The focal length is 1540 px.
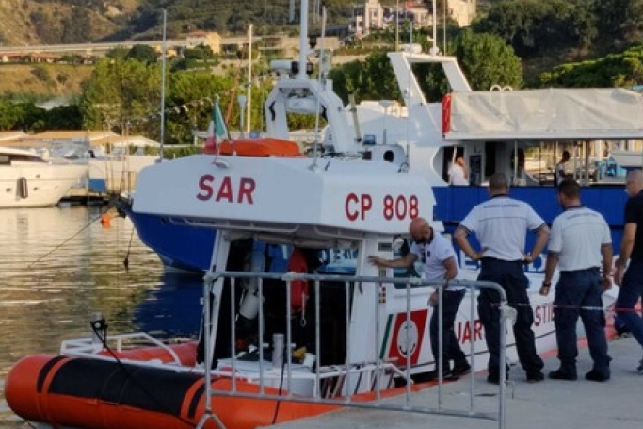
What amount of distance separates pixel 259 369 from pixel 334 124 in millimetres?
4820

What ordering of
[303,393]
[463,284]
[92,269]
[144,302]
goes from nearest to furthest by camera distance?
[463,284] < [303,393] < [144,302] < [92,269]

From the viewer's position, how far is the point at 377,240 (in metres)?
12.8

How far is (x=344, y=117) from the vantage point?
15.6 metres

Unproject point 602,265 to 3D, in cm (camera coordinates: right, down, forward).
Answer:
(234, 42, 1279)

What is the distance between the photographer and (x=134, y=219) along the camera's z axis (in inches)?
1231

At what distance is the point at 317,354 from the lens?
10.6 meters

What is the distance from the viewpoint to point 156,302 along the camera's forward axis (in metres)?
29.7

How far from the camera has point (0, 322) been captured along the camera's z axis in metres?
25.2

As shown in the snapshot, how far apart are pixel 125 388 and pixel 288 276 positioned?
2297mm

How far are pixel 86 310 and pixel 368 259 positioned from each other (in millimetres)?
15513

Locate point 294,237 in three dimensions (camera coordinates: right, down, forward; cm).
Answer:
(-22, 19, 1266)

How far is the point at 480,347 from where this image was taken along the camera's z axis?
47.5ft

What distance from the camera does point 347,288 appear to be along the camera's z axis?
11.5 meters

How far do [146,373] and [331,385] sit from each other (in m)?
1.61

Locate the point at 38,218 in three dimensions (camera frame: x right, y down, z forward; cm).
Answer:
(-1116, 15, 6102)

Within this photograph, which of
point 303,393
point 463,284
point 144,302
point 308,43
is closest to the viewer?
point 463,284

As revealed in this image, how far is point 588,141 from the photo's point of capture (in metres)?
29.4

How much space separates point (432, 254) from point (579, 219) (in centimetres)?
130

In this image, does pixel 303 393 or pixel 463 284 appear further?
pixel 303 393

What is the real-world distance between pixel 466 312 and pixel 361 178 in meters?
2.39

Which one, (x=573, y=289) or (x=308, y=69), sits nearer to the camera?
(x=573, y=289)

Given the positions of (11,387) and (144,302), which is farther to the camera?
(144,302)
